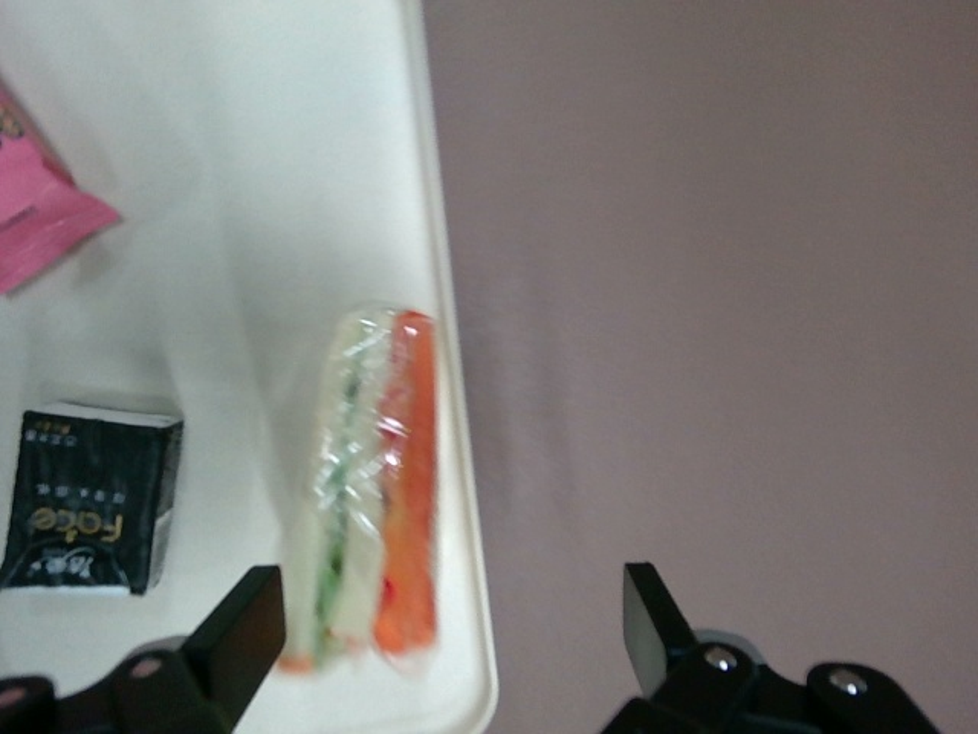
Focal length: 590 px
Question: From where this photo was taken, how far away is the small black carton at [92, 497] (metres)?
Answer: Roughly 0.228 metres from the viewpoint.

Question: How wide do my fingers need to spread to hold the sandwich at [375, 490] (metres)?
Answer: Looks like 0.055 metres.

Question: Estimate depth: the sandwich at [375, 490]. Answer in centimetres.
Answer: I'd say 24.7 centimetres.

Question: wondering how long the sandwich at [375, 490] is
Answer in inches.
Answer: Roughly 5.9 inches.

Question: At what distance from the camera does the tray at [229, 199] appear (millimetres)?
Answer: The camera is 254 millimetres from the tray at [229, 199].

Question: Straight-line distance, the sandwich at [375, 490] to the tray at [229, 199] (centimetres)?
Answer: Straight line: 14.1 centimetres.

